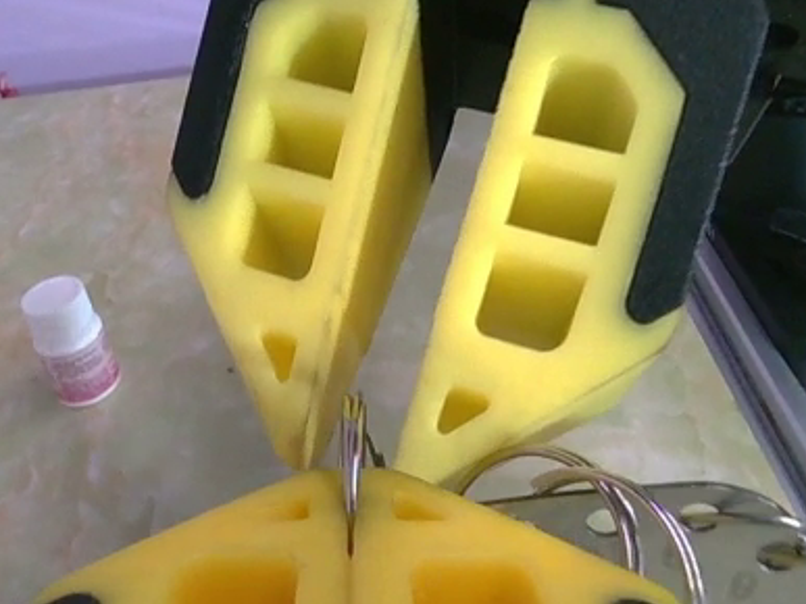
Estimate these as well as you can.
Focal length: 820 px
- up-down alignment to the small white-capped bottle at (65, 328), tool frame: 13cm down.
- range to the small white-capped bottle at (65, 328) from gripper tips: 26cm.
